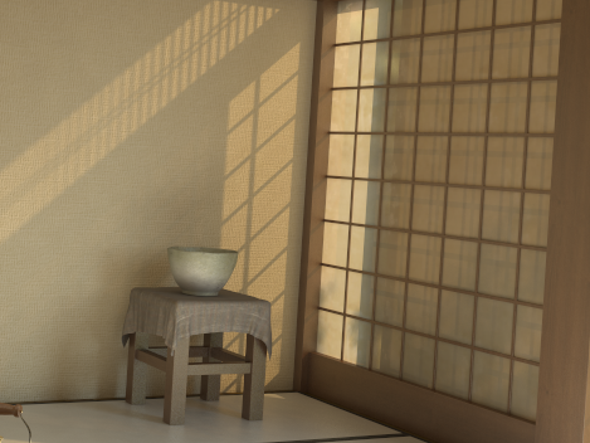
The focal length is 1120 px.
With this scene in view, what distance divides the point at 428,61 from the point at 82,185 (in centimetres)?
187

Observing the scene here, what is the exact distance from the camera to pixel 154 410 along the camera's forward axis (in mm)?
5604

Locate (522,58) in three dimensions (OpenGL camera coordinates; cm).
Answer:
(102, 74, -516)

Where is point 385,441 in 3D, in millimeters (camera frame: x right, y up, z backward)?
(419, -1031, -5399)

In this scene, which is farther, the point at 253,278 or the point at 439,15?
the point at 253,278

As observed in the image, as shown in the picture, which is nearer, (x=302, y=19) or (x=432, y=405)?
(x=432, y=405)

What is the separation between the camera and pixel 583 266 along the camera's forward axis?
15.5 ft

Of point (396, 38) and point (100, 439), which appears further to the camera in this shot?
point (396, 38)

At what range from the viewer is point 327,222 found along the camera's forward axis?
6388 millimetres

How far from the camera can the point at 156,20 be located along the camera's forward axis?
584 cm

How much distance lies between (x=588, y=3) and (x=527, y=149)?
0.72 meters

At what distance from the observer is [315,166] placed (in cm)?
637

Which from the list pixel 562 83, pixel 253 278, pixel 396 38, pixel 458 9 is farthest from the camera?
pixel 253 278

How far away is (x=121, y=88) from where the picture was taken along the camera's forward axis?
576 centimetres

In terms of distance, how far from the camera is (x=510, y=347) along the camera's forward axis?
5.19 m

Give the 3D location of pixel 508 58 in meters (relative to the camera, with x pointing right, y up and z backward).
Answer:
(0.98, 0.75, -5.23)

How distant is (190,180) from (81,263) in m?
0.76

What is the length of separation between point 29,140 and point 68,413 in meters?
1.36

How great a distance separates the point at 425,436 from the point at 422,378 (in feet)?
0.93

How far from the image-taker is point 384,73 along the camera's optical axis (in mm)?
5996

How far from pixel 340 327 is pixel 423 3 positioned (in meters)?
1.83

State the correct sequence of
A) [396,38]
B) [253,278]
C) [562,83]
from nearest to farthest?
[562,83]
[396,38]
[253,278]

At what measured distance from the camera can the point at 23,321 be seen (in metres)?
5.56
